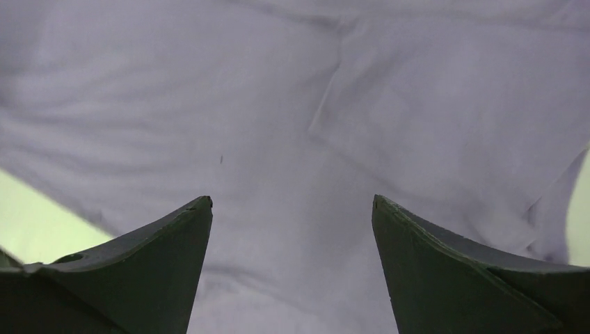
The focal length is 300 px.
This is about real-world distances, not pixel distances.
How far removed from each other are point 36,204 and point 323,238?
0.277m

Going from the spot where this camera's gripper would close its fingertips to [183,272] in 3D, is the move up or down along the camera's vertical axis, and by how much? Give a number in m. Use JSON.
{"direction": "down", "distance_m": 0.022}

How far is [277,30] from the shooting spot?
0.258m

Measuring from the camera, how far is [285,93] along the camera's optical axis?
0.256 metres

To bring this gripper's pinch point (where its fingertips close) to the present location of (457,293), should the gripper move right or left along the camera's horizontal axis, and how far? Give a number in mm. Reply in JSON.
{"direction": "right", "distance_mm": 41}

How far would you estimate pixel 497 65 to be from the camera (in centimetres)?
23.4

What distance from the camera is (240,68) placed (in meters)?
0.262

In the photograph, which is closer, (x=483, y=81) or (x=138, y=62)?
(x=483, y=81)

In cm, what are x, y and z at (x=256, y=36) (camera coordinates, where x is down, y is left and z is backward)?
(-11.5, 3.2, -26.1)

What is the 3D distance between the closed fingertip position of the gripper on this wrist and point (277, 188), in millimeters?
107

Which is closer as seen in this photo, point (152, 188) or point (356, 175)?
point (356, 175)

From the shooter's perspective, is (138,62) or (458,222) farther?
(138,62)

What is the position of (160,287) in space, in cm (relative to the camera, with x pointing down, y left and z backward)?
(3.7, 4.1, -9.3)

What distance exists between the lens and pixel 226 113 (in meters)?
0.263

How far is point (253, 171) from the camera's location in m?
0.258

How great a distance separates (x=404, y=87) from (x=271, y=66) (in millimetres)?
112

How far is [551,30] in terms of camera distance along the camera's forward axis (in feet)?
0.753

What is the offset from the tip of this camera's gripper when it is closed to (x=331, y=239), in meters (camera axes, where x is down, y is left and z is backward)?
(0.042, -0.033, -0.099)

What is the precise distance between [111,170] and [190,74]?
0.116m

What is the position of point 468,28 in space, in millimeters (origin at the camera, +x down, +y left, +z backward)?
(-111, -140, -237)

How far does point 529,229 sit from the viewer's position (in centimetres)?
22.8

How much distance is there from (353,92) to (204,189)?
152 millimetres

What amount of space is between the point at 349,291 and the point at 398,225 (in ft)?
0.508

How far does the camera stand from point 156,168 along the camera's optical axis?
270mm

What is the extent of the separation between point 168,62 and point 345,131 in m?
0.171
